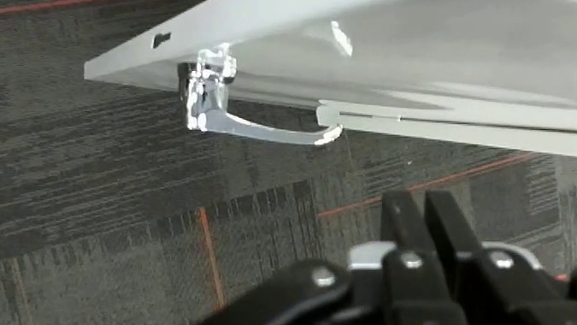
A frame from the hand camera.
Please tell me the depth of the point at (2, 100) as seen from the camera. (in centimetres)
Answer:
Roughly 102.2 cm.
distance camera the point at (256, 218)
(in centimetres)
Answer:
Roughly 120.8 cm.
Need to know the nearer one: the point at (52, 312) or the point at (544, 260).
Answer:
The point at (52, 312).
What's the camera's distance to the point at (238, 294) (centimetres)?
Answer:
Roughly 120.7 cm.
